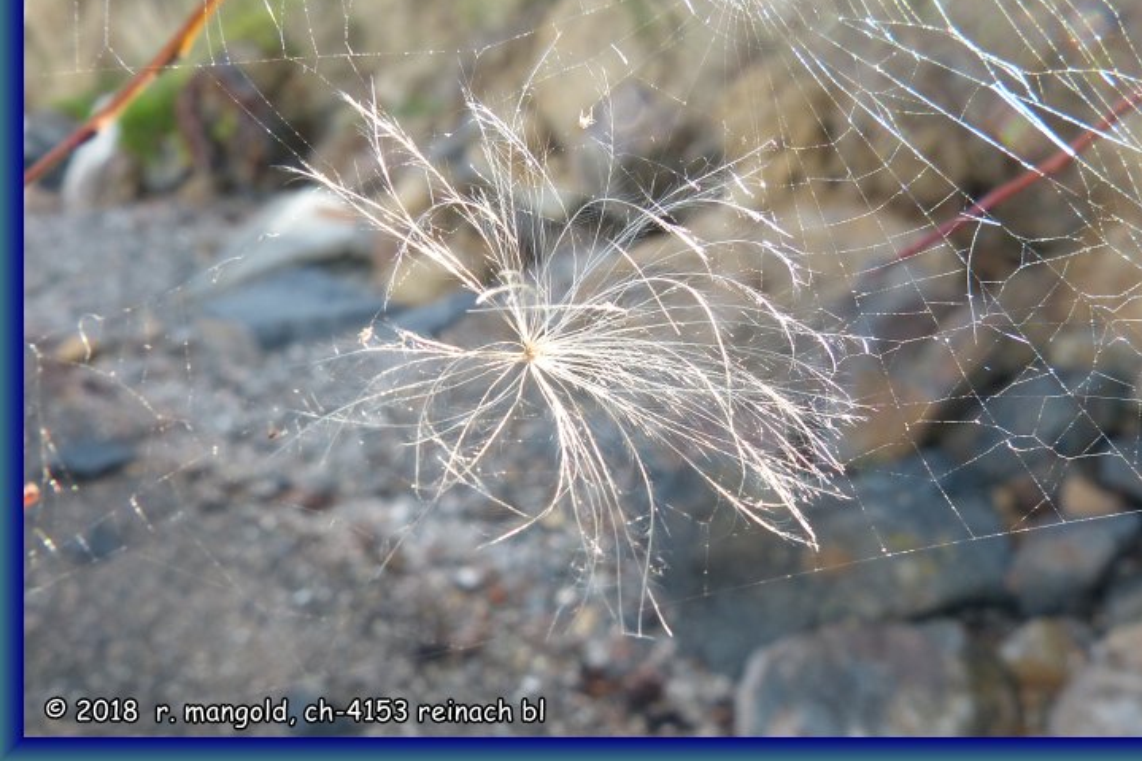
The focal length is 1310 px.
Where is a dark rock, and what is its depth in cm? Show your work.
Location: (836, 575)
Edge pixels: (664, 598), (998, 528)
Size in the image = sqrt((998 - 664)^2 + (598 - 528)^2) = 341 px
Actual size ≈ 17.0 cm
Distance = focal length * actual size / size in the image = 1310 * 17.0 / 341 = 65.3 cm
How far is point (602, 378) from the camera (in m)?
0.394
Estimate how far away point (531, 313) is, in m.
0.387
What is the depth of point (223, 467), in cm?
63.9
